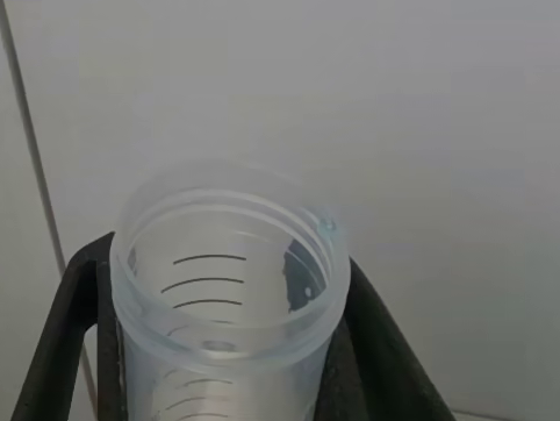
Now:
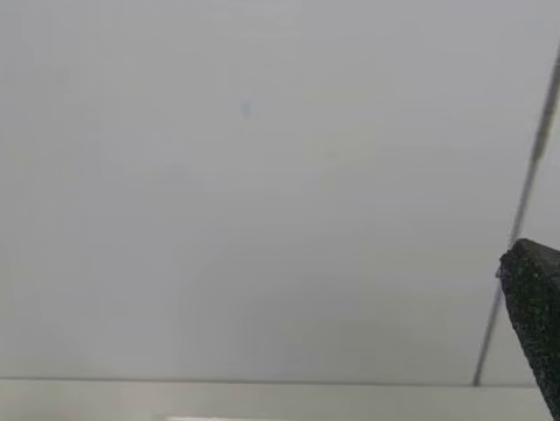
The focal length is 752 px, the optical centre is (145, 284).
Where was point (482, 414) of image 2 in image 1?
out of view
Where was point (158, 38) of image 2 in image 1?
out of view
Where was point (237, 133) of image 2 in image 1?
out of view
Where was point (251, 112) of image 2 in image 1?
out of view
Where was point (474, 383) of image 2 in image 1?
out of view
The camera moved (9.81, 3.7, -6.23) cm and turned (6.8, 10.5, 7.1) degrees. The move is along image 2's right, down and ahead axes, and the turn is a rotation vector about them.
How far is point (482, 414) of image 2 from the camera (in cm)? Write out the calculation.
Same point in image 1: out of view, so can't triangulate
Estimated depth ≈ 42.0 cm
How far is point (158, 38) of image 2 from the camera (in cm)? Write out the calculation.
Same point in image 1: out of view, so can't triangulate
Estimated depth ≈ 32.8 cm
